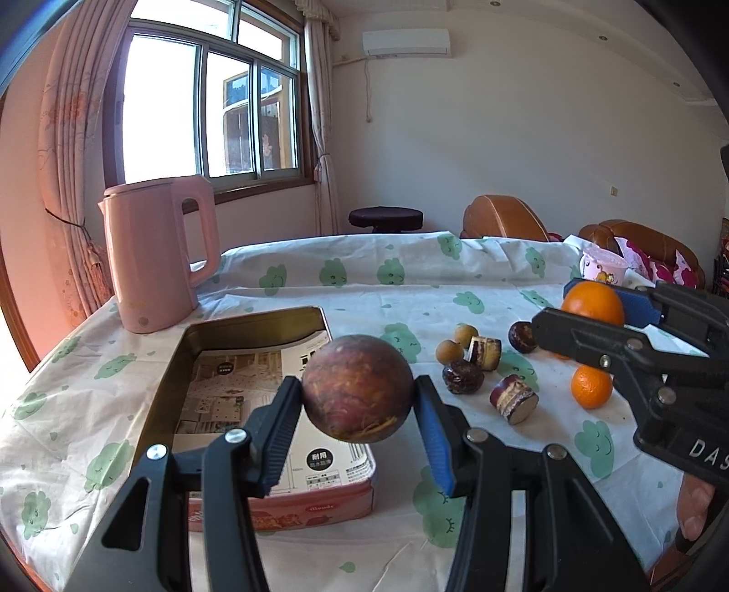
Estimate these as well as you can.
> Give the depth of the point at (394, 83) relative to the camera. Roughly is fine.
roughly 1.9 m
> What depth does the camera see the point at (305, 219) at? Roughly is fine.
roughly 2.2 m
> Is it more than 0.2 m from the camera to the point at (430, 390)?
no
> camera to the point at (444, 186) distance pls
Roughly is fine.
roughly 2.3 m
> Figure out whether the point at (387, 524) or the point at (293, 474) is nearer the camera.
the point at (387, 524)
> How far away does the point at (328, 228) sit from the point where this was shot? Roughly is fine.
roughly 2.4 m
